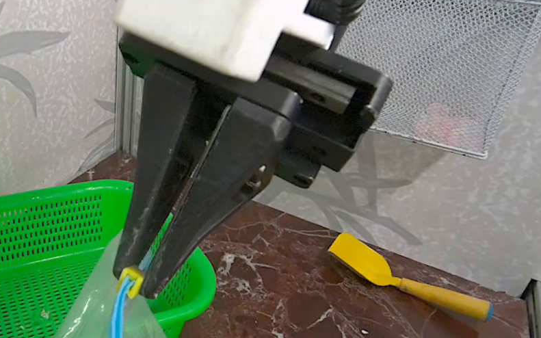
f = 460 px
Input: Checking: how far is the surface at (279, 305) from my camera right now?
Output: Approximately 65.7cm.
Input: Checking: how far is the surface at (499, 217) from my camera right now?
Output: Approximately 82.3cm.
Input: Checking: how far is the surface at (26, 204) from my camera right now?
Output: Approximately 56.2cm.
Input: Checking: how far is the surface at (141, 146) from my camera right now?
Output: Approximately 17.1cm.
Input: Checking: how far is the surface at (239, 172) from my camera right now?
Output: Approximately 16.8cm.
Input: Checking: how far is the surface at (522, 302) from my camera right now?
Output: Approximately 79.4cm.
